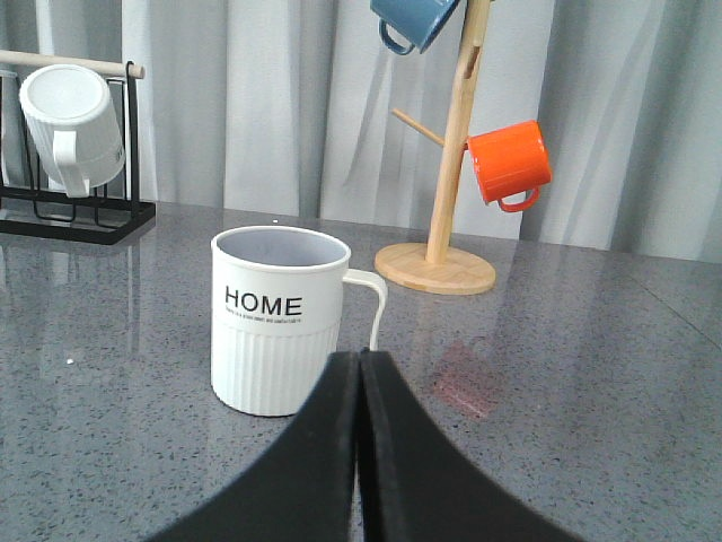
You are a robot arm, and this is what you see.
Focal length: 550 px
Input: checking depth order, the spot at pixel <429, 352> or the spot at pixel <662, 478> nearer the camera?
Output: the spot at pixel <662, 478>
Input: Depth of the spot at pixel <279, 19> from the viewer?
Output: 690 mm
Input: How far is the spot at pixel <390, 314> from the spot at pixel <279, 19>?
Output: 417 mm
Input: Next, the distance between the spot at pixel <709, 376> and the spot at pixel <216, 219>.
Output: 540 mm
Input: When you look at this photo, can you tell me which of the two, the spot at pixel <258, 160> or the spot at pixel <709, 376>, is positioned farther away from the camera that took it?
Output: the spot at pixel <258, 160>
Input: Which of the spot at pixel <216, 219> and the spot at pixel <390, 314> is at the front, depth-wise?
Output: the spot at pixel <390, 314>
